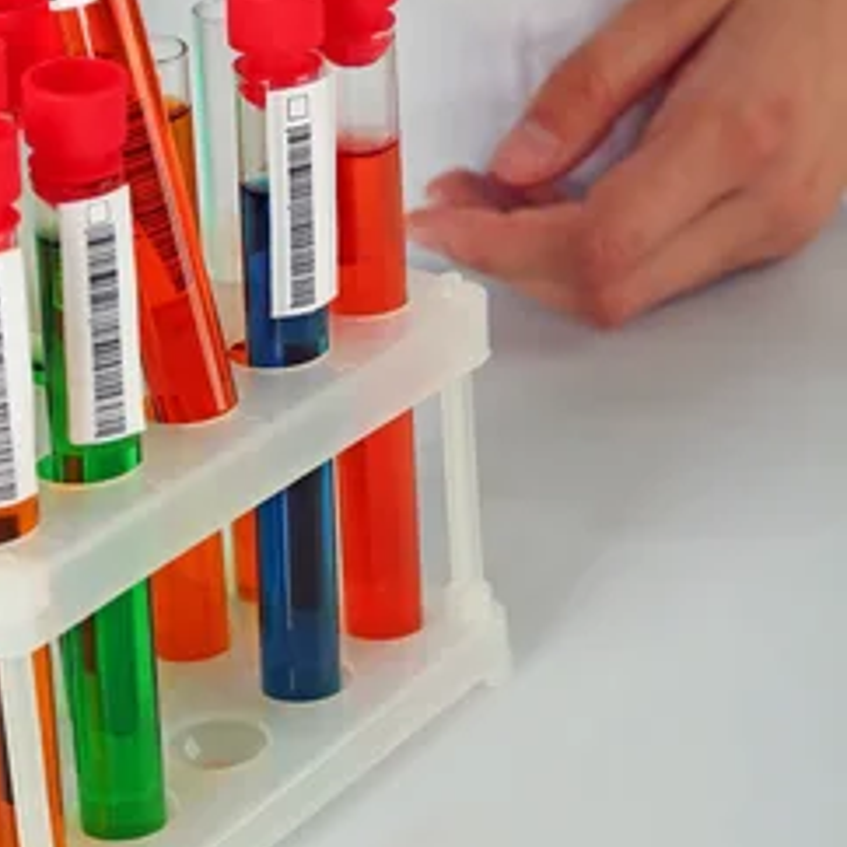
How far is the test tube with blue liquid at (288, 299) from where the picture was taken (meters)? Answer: 0.64
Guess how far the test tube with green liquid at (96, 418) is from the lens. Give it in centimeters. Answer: 61
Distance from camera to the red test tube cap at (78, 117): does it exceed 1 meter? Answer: No
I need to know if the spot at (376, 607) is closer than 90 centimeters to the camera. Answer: Yes
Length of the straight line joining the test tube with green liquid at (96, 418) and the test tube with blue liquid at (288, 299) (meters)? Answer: 0.05
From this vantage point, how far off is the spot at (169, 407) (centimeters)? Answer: 64
